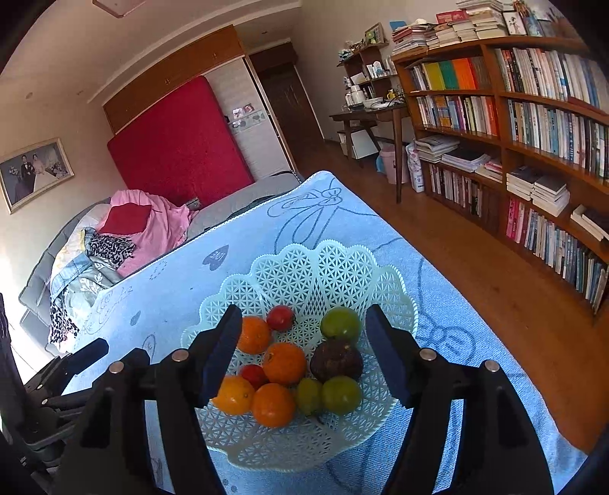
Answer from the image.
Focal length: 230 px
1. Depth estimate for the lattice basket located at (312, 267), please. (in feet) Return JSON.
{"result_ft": 0.8}
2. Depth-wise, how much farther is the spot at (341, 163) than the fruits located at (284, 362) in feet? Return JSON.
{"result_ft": 9.6}
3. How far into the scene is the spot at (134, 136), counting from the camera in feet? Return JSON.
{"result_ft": 8.0}
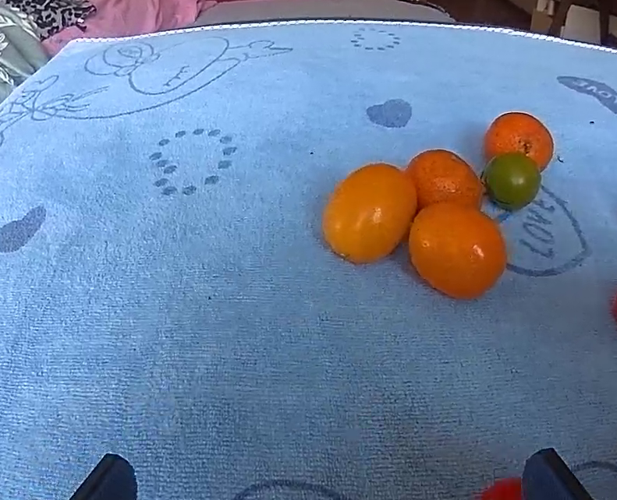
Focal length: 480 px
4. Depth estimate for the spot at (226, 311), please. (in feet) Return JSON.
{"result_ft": 0.6}
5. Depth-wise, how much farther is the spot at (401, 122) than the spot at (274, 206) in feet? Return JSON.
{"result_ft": 0.2}
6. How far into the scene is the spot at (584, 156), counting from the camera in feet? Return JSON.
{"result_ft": 0.9}
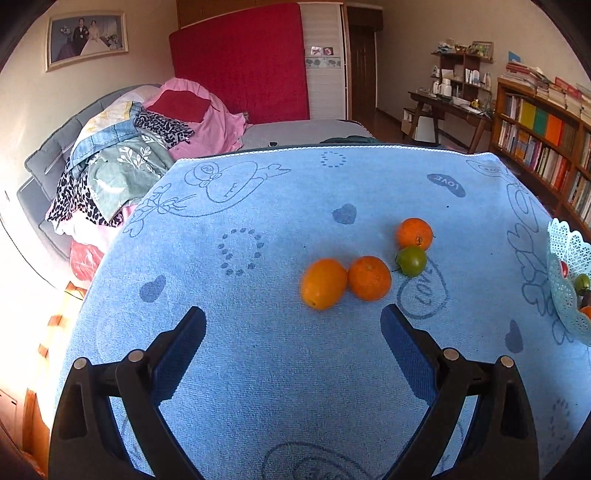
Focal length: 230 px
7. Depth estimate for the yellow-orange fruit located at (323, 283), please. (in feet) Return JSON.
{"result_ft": 0.6}
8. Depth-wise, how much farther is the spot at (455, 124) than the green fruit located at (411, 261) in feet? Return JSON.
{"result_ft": 5.3}
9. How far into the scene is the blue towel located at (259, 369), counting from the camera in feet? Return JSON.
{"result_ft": 0.5}
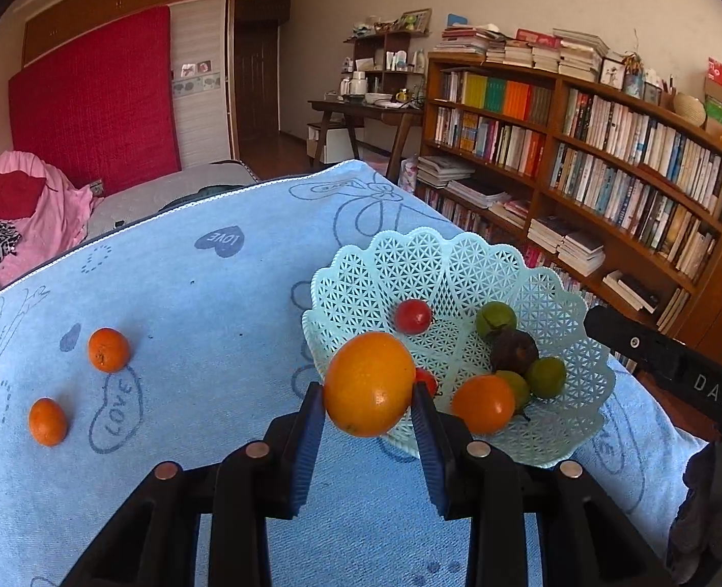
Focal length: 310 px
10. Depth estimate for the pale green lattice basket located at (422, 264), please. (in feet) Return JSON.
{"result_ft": 0.9}
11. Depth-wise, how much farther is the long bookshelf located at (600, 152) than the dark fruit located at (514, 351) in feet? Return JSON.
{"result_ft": 2.1}
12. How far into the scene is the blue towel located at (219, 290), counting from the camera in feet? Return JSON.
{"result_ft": 0.9}
